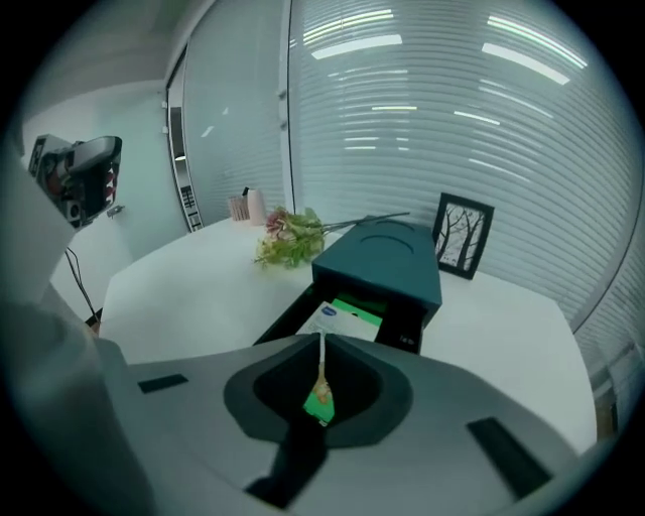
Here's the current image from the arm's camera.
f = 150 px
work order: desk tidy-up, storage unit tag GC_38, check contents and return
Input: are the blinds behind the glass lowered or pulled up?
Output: the blinds are lowered.
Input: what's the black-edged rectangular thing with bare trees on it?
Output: it's a picture frame with a tree picture in it.
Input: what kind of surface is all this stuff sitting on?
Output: a white table
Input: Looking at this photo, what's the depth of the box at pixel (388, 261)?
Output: 19.3 cm
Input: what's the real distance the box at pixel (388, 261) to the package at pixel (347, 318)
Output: 9.2 cm
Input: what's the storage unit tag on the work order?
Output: GC_38
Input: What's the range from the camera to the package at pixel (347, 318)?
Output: 17.2 cm
